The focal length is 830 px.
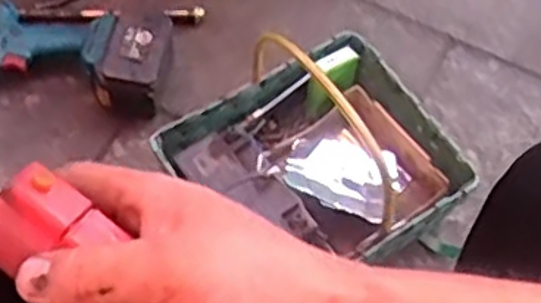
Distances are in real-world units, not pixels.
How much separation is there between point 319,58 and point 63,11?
0.35 metres

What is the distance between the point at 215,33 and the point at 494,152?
0.39 metres

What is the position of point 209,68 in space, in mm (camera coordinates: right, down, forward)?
(-79, -108, 1066)

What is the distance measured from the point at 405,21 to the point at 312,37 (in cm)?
14.5

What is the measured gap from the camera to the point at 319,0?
1.15 m

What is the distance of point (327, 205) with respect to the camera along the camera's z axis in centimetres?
85.7

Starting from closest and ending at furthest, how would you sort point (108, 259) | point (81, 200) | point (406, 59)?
point (108, 259) → point (81, 200) → point (406, 59)

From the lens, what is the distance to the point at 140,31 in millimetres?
985

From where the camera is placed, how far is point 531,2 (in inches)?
47.49

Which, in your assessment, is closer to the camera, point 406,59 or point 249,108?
point 249,108

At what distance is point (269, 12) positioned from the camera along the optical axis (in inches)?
44.08

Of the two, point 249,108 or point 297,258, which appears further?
point 249,108

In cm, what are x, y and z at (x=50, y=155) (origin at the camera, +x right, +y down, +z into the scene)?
(-26.5, 0.5, 98.1)

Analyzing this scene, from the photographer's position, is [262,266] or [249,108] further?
[249,108]

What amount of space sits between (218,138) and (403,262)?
25.8 centimetres

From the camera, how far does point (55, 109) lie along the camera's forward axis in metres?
1.00

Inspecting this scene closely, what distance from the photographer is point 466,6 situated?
3.836 ft

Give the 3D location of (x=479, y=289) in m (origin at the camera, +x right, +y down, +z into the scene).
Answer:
(0.081, 0.053, 0.326)

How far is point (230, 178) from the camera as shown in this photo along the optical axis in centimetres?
84.4

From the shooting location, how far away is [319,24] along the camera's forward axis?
1120 millimetres

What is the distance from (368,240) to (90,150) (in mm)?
365

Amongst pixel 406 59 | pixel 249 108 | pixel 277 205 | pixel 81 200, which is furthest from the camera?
pixel 406 59

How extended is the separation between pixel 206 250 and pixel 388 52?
2.793 ft
